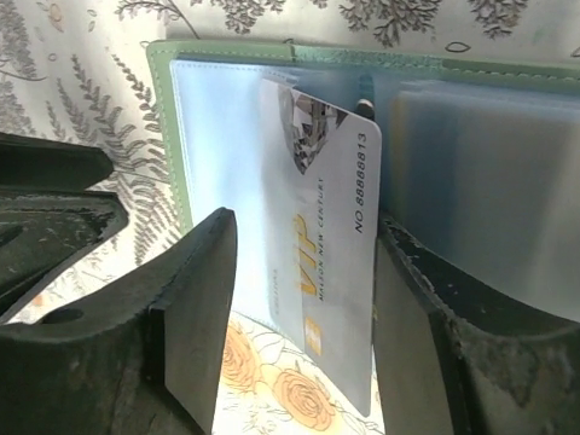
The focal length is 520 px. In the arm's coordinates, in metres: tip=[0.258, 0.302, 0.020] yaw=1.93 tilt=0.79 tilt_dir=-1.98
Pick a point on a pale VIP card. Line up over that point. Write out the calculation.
Pale VIP card: pixel (323, 143)
Where the gripper would land: (301, 218)
Error right in the picture ≈ 0.009 m
Error up in the picture ≈ 0.025 m
Picture right, in the arm's axes = (cos(yaw), sin(yaw)) = (cos(1.93), sin(1.93)) = (-0.352, 0.936)
Picture up, in the arm's axes = (-sin(yaw), cos(yaw)) = (-0.936, -0.352)
Move = error right * picture right + error up * picture up = 0.009 * (-0.352, 0.936) + 0.025 * (-0.936, -0.352) = (-0.027, 0.000) m
New position = tip + move = (0.258, 0.302) + (-0.027, 0.000) = (0.231, 0.302) m
Length of the move = sqrt((-0.027)^2 + 0.000^2) = 0.027 m
Lined up to begin with (within 0.02 m)? 0.027 >= 0.02, so no
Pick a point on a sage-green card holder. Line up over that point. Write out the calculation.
Sage-green card holder: pixel (557, 162)
Where the gripper would land: (301, 218)
Error right in the picture ≈ 0.063 m
Error up in the picture ≈ 0.028 m
Picture right, in the arm's axes = (cos(yaw), sin(yaw)) = (cos(1.93), sin(1.93)) = (-0.352, 0.936)
Picture up, in the arm's axes = (-sin(yaw), cos(yaw)) = (-0.936, -0.352)
Move = error right * picture right + error up * picture up = 0.063 * (-0.352, 0.936) + 0.028 * (-0.936, -0.352) = (-0.048, 0.049) m
New position = tip + move = (0.258, 0.302) + (-0.048, 0.049) = (0.210, 0.351) m
Length of the move = sqrt((-0.048)^2 + 0.049^2) = 0.069 m
Lined up to begin with (within 0.02 m)? 0.069 >= 0.02, so no
